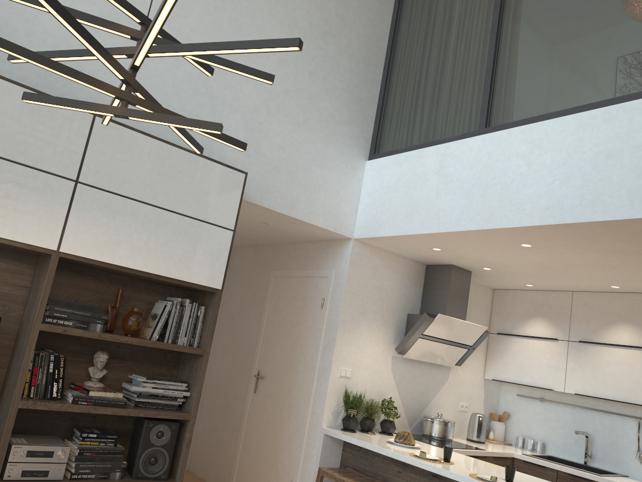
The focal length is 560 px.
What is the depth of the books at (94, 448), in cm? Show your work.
Endpoints: (66, 442), (124, 447)
True size ≈ 33.6 cm
Size in pixels = sqrt((124 - 66)^2 + (447 - 442)^2) = 58 px
Depth = focal length * true size / size in pixels = 560 * 33.6 / 58 = 324.4 cm
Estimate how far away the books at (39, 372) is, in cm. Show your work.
Endpoints: (42, 351), (35, 399)
True size ≈ 25.8 cm
Size in pixels = sqrt((42 - 35)^2 + (399 - 351)^2) = 49 px
Depth = focal length * true size / size in pixels = 560 * 25.8 / 49 = 294.9 cm
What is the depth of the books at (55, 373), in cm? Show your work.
Endpoints: (56, 353), (52, 400)
True size ≈ 25.7 cm
Size in pixels = sqrt((56 - 52)^2 + (400 - 353)^2) = 47 px
Depth = focal length * true size / size in pixels = 560 * 25.7 / 47 = 306.2 cm
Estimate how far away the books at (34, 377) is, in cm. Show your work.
Endpoints: (39, 351), (30, 398)
True size ≈ 25.9 cm
Size in pixels = sqrt((39 - 30)^2 + (398 - 351)^2) = 48 px
Depth = focal length * true size / size in pixels = 560 * 25.9 / 48 = 302.2 cm
